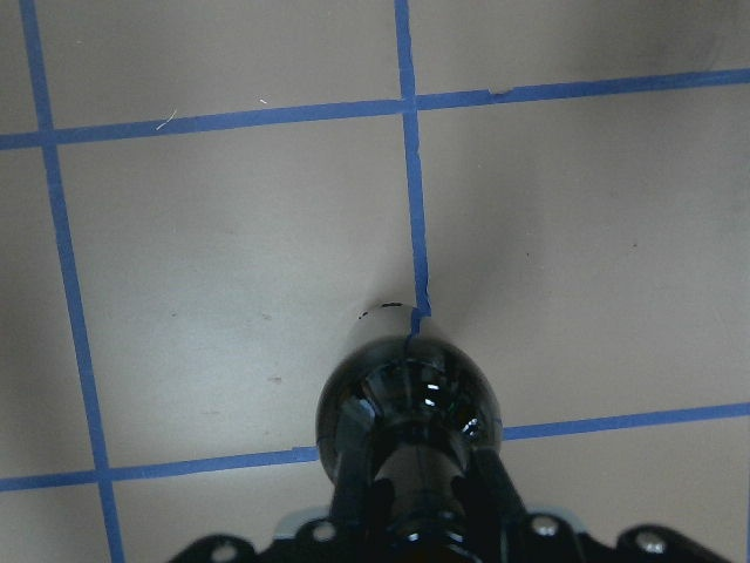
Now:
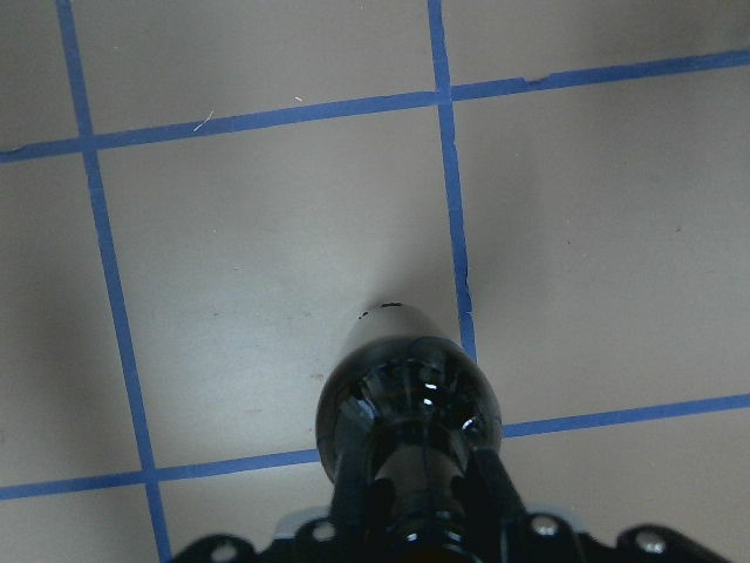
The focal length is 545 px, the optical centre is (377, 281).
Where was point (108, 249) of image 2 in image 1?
[66, 246]
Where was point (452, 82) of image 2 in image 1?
[418, 91]
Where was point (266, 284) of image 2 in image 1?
[226, 286]
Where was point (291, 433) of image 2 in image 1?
[247, 436]
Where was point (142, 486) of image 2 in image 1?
[95, 485]
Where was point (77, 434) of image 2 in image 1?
[30, 432]
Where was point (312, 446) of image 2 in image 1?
[269, 449]
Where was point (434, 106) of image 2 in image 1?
[398, 114]
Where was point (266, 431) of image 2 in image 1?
[222, 433]
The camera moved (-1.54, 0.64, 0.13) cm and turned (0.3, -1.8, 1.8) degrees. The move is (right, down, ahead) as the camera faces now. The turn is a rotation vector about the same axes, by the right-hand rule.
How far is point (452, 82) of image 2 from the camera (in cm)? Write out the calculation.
Match in image 1: (418, 91)
Lens distortion: small
Without the rotation = (418, 91) rotated by (-0.3, 1.8, -1.8) degrees = (429, 92)
Disparity in x = 429 − 452 = -23 px
Pixels from centre = 429 − 377 = 52 px
Depth = (focal length × move right − pixels from centre × move ahead) / disparity = (545 × (-1.54) − 52 × 0.13) / (-23) = (-839.3 − 6.76) / (-23) = -846.06 / (-23) = 36.8 cm
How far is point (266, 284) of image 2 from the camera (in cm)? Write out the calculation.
Match in image 1: (226, 286)
Lens distortion: small
Without the rotation = (226, 286) rotated by (-0.3, 1.8, -1.8) degrees = (245, 293)
Disparity in x = 245 − 266 = -21 px
Pixels from centre = 245 − 377 = -132 px
Depth = (focal length × move right − pixels from centre × move ahead) / disparity = (545 × (-1.54) − (-132) × 0.13) / (-21) = (-839.3 − (-17.16)) / (-21) = -822.14 / (-21) = 39.1 cm
